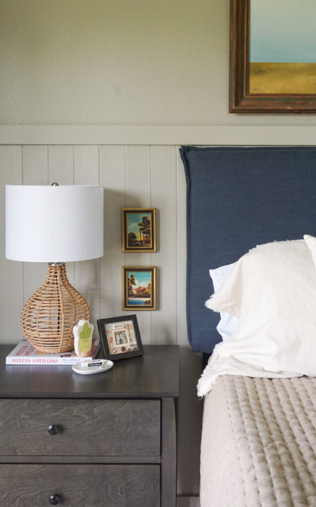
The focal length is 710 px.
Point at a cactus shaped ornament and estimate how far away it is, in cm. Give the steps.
Location: (83, 338)
Endpoints: (82, 357), (84, 320)
Apparent size = sqrt((84 - 82)^2 + (357 - 320)^2) = 37 px
Physical size ≈ 12.3 cm
Distance from the camera = focal length * physical size / apparent size = 710 * 12.3 / 37 = 236.0 cm
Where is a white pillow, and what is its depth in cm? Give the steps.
Location: (225, 317)
Endpoints: (220, 266), (226, 339)
Apparent size = sqrt((226 - 220)^2 + (339 - 266)^2) = 73 px
Physical size ≈ 24.9 cm
Distance from the camera = focal length * physical size / apparent size = 710 * 24.9 / 73 = 242.2 cm
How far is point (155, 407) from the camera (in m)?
2.213
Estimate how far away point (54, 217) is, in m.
2.282
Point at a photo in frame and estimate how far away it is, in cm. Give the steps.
Location: (120, 337)
Endpoints: (107, 318), (133, 356)
Apparent size = sqrt((133 - 107)^2 + (356 - 318)^2) = 46 px
Physical size ≈ 15.9 cm
Distance from the camera = focal length * physical size / apparent size = 710 * 15.9 / 46 = 245.4 cm
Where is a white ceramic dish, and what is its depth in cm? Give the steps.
Location: (92, 368)
Endpoints: (73, 370), (113, 364)
Apparent size = sqrt((113 - 73)^2 + (370 - 364)^2) = 40 px
Physical size ≈ 13.2 cm
Distance from the camera = focal length * physical size / apparent size = 710 * 13.2 / 40 = 234.3 cm
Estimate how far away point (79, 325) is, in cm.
238.0
